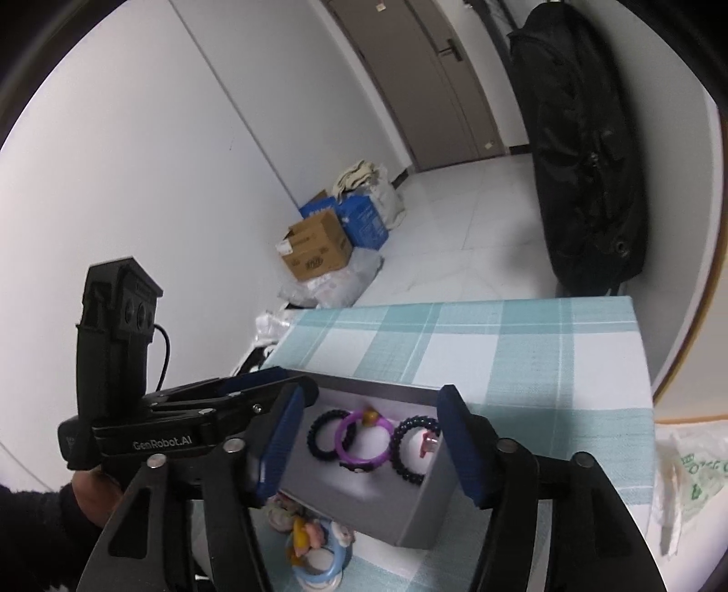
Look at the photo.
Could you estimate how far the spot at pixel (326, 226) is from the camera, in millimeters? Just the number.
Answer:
1116
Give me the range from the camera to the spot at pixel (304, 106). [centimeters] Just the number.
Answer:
132.0
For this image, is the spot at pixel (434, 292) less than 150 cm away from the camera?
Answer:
yes
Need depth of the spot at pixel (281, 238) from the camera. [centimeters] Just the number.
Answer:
127.1
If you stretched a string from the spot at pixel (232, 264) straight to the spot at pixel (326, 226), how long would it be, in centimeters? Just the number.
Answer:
43.2
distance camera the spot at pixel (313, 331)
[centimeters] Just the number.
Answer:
38.7
